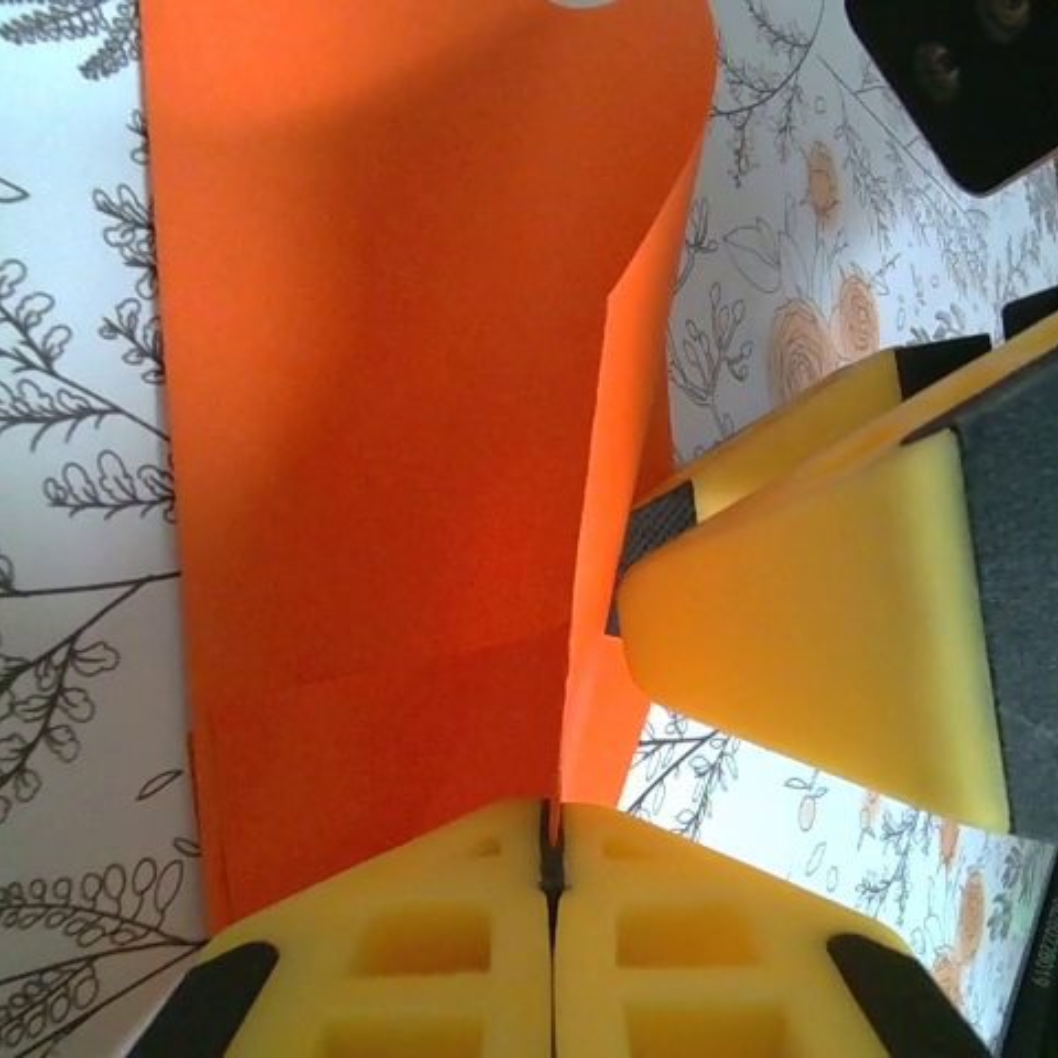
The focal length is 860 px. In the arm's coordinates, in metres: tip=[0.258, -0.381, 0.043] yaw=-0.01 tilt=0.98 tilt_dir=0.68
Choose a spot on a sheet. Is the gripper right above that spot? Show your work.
Sheet: pixel (373, 397)
Spot straight below the gripper: (459, 825)
Error right in the image ≈ -0.009 m
Error up in the image ≈ 0.053 m
Image right, in the arm's axes = (cos(yaw), sin(yaw)) = (cos(-0.01), sin(-0.01)) = (1.000, -0.010)
Image up, in the arm's axes = (-sin(yaw), cos(yaw)) = (0.010, 1.000)
Move = error right × image right + error up × image up = -0.009 × (1.000, -0.010) + 0.053 × (0.010, 1.000) = (-0.008, 0.053) m
New position = tip + move = (0.258, -0.381) + (-0.008, 0.053) = (0.250, -0.328) m
Distance to move = √((-0.008)² + 0.053²) = 0.054 m
Lined up (within 0.02 m)? 0.054 ≥ 0.02, so no
